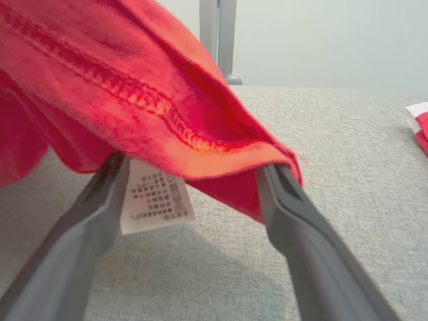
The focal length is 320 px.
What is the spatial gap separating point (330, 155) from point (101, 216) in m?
0.228

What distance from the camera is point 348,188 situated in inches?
9.59

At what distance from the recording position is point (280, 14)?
62.2 cm

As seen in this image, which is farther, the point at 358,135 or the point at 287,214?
the point at 358,135

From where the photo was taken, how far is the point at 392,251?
205mm

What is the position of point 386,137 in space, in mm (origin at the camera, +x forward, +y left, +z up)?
(300, -154, 21)

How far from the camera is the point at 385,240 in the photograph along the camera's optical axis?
0.210 meters

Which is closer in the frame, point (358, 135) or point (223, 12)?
point (358, 135)

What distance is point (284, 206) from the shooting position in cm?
8.5

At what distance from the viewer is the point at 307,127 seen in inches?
12.08

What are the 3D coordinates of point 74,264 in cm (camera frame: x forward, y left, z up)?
(6.9, 3.0, -2.3)

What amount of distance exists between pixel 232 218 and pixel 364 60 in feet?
1.969

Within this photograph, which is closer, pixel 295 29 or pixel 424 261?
pixel 424 261

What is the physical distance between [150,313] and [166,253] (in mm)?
35

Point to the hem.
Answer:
(180, 129)

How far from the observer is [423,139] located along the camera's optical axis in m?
0.285

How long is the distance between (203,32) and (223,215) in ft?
1.713

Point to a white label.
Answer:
(153,196)

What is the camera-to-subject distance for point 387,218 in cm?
22.3
